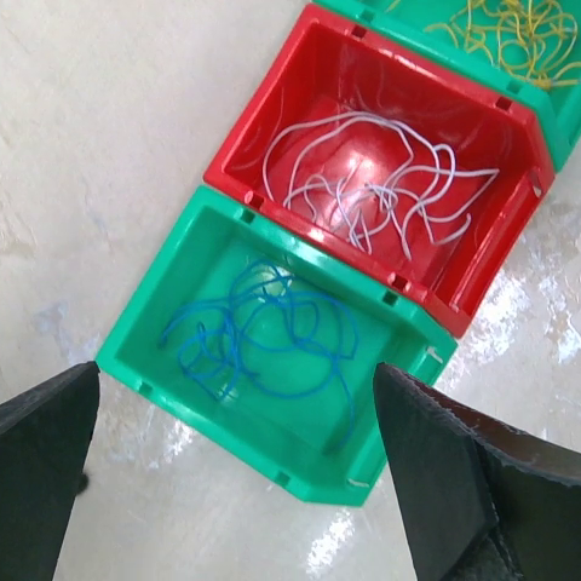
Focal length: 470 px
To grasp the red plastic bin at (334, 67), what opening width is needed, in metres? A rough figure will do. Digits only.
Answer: 0.12
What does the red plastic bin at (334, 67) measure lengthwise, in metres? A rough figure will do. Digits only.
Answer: 0.18
